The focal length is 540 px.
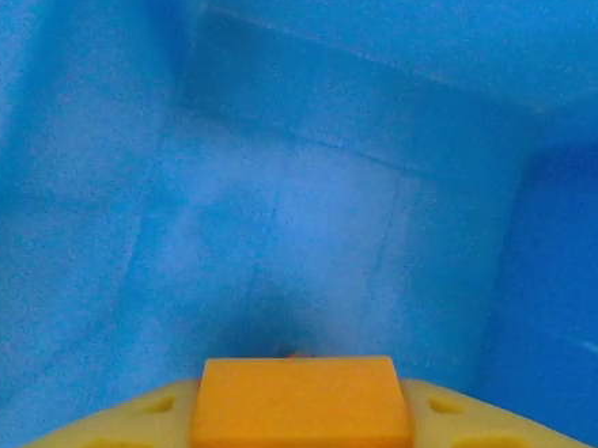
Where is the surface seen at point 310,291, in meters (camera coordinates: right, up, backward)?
(0.004, -0.023, -0.186)

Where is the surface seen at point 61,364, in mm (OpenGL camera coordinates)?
(-59, -35, -132)

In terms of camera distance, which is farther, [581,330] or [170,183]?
[170,183]

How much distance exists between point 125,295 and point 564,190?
147mm

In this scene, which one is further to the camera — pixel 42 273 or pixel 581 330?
pixel 581 330

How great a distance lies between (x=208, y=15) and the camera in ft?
0.58

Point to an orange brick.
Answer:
(299, 410)

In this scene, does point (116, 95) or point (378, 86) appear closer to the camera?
point (116, 95)

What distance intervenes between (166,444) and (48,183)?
51mm

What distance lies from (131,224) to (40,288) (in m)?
0.06

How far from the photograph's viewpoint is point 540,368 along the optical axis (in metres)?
0.16

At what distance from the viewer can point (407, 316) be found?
0.623ft

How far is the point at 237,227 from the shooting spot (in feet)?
0.60

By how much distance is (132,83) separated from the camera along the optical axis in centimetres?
12.6

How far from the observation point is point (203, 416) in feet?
0.23

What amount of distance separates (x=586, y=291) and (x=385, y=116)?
84 millimetres

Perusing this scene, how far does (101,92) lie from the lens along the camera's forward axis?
0.11 m

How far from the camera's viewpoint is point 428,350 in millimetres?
191
